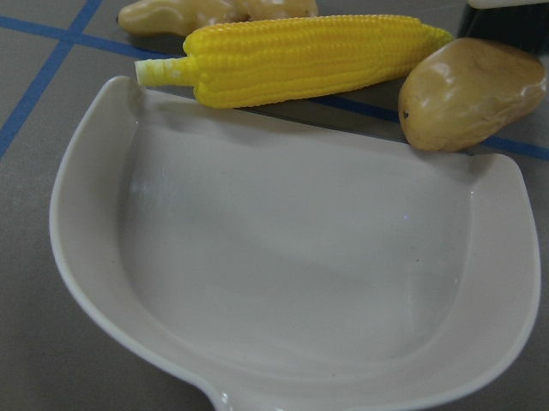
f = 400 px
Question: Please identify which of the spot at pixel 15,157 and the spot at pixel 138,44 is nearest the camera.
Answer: the spot at pixel 15,157

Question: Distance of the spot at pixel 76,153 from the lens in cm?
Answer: 21.3 cm

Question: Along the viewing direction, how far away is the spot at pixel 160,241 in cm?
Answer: 21.4 cm

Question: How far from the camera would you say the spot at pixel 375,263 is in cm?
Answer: 22.0 cm

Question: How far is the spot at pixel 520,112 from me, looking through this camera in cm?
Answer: 22.6 cm

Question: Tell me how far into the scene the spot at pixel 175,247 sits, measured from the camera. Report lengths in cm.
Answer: 21.4 cm

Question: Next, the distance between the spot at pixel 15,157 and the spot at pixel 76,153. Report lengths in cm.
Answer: 4.6 cm

